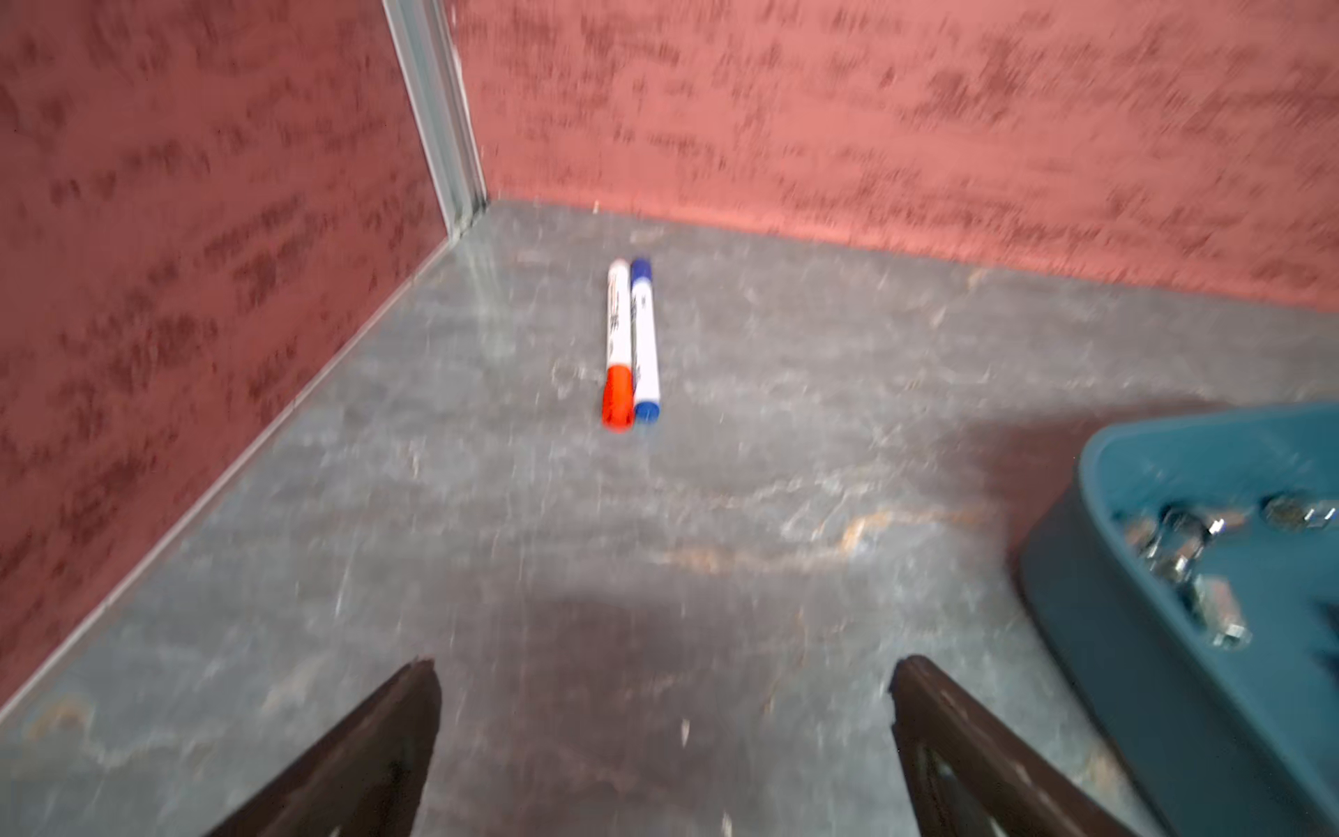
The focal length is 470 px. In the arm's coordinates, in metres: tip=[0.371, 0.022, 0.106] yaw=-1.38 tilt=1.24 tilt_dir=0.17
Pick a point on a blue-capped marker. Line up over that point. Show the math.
Blue-capped marker: at (644, 341)
Spot straight below the gripper: (649, 777)
Gap right in the image ≈ -0.008 m
Gap up in the image ≈ 0.207 m
Image right, in the arm's axes = (cos(yaw), sin(yaw)) = (cos(-1.38), sin(-1.38)) = (0.190, -0.982)
Image up, in the arm's axes = (-sin(yaw), cos(yaw)) = (0.982, 0.190)
Move = gap right * image right + gap up * image up = -0.008 * (0.190, -0.982) + 0.207 * (0.982, 0.190) = (0.202, 0.047) m
New position = tip + move = (0.371, 0.022) + (0.202, 0.047) = (0.573, 0.069) m
Distance to move = sqrt(0.202^2 + 0.047^2) = 0.207 m
Already lined up (within 0.02 m)? 0.207 >= 0.02, so no
